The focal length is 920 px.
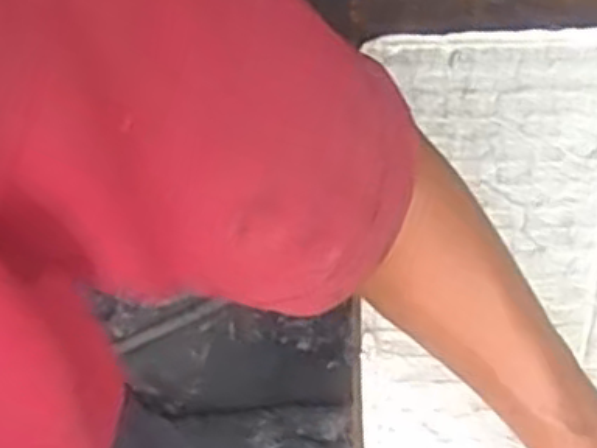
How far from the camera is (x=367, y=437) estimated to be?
56.0 cm

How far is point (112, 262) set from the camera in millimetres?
294

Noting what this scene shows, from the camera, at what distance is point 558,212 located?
0.621m

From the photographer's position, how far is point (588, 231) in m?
0.611

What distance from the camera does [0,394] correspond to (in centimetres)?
32.2

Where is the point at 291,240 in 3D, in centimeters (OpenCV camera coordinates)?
(0.0, 0.6, 30.8)

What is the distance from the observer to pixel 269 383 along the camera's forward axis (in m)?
1.544

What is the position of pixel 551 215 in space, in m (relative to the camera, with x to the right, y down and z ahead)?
(0.175, -0.007, 0.621)

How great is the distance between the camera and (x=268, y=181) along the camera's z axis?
283mm

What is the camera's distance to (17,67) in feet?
0.690

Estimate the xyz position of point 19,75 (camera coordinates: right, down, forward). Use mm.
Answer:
(-54, -29, 212)

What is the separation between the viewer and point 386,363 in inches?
22.61

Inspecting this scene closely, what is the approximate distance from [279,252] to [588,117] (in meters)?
0.420
